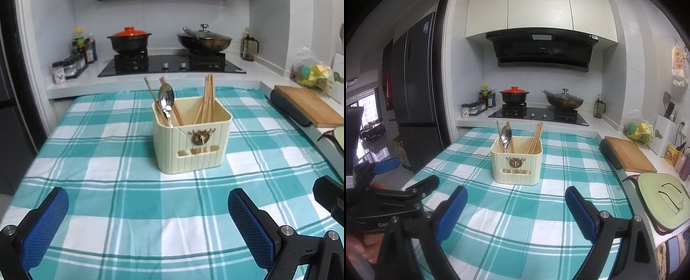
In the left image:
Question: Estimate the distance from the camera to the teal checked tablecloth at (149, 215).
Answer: 333 mm.

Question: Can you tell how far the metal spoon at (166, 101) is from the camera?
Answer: 421 mm.

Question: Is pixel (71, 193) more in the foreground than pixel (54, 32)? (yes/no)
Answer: yes

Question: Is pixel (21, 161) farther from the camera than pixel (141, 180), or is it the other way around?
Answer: The farther one is pixel (21, 161).

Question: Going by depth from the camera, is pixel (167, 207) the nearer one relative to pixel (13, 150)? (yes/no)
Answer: yes

